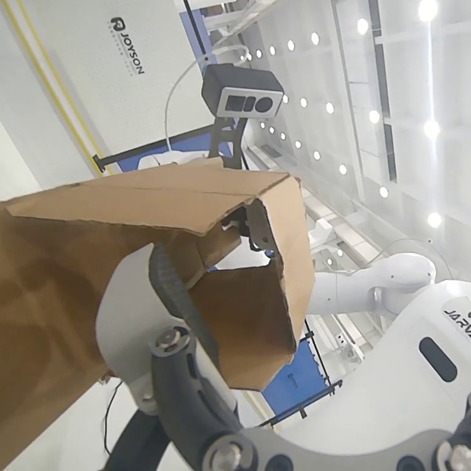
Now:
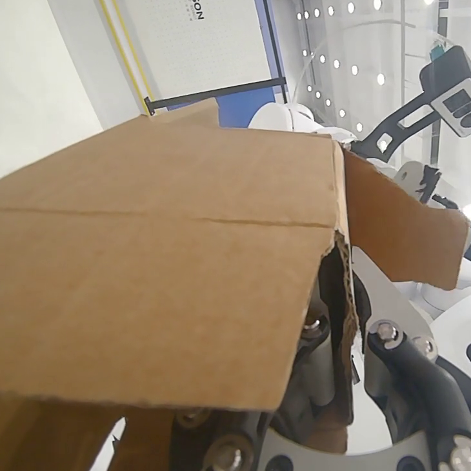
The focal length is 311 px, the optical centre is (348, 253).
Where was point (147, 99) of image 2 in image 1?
[96, 157]
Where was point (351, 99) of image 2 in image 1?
[305, 130]
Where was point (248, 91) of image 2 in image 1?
[198, 136]
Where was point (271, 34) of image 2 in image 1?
hidden
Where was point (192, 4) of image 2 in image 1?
[131, 60]
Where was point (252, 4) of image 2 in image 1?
[192, 53]
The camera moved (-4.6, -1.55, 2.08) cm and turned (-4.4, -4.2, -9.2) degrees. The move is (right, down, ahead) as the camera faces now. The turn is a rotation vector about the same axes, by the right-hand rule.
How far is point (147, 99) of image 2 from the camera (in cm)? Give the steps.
Match in image 1: (96, 157)
Lens distortion: too large to triangulate
Estimated depth: about 250.7 cm
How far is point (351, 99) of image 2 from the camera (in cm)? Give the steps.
Match in image 1: (305, 130)
Lens distortion: small
Corrected for the turn = (305, 130) rotated by (4.4, 4.2, 9.2) degrees = (350, 99)
Disparity in x = 350 - 351 = -1 px, too small to triangulate
Estimated depth: about 671.9 cm
